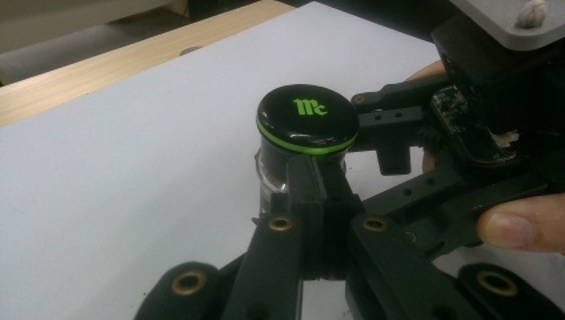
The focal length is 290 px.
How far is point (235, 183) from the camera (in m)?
0.22
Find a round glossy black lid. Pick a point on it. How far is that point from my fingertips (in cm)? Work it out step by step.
Where the fingertips would meet: at (307, 179), depth ≈ 11.4 cm
Round glossy black lid: at (307, 116), depth ≈ 9.4 cm
Forward = object depth − fingertip depth = 9.4 − 11.4 = -2.0 cm
Right of the fingertips ≈ -0.2 cm
Down from the fingertips ≈ -2.2 cm
Straight-line distance = √(forward² + right² + down²) = √((-2.0)² + (-0.2)² + (-2.2)²) = 3.0 cm
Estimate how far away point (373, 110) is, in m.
0.16
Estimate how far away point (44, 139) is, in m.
0.24
